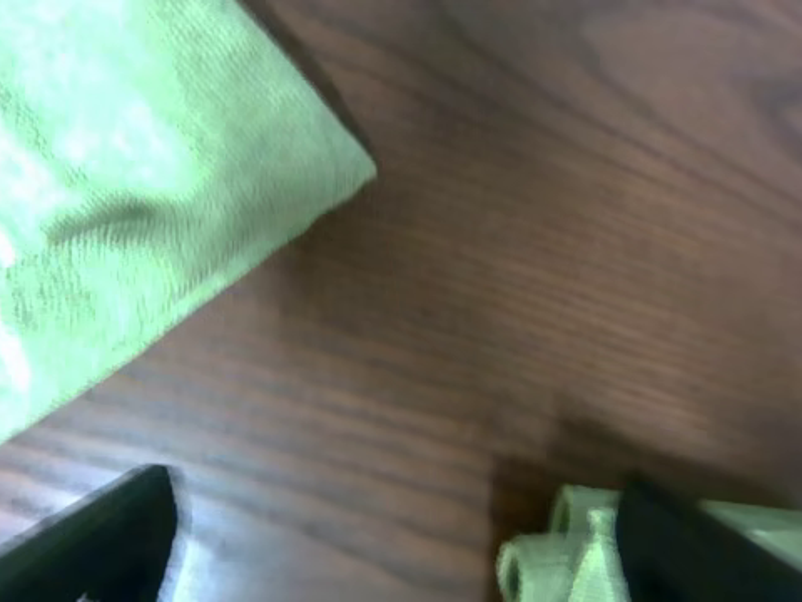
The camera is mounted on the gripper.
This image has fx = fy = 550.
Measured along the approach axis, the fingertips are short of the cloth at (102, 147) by 9.5 centimeters.
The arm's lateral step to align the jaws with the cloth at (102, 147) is 8.6 centimeters to the left.
